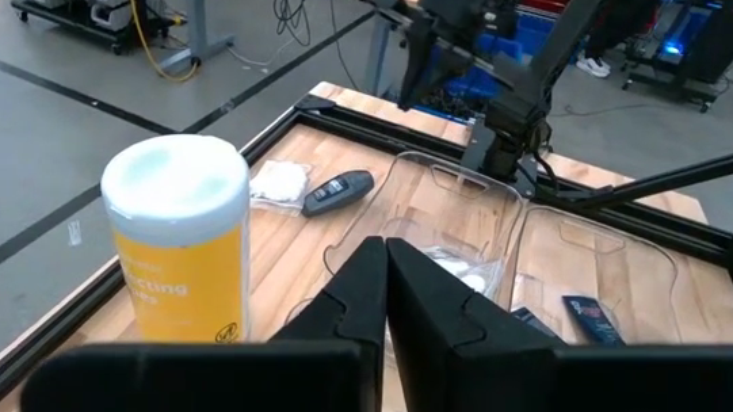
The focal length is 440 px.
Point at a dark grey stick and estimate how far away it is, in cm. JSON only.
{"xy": [338, 190], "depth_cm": 62.6}
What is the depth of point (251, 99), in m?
2.599
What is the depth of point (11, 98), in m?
2.248
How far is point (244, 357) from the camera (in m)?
0.036
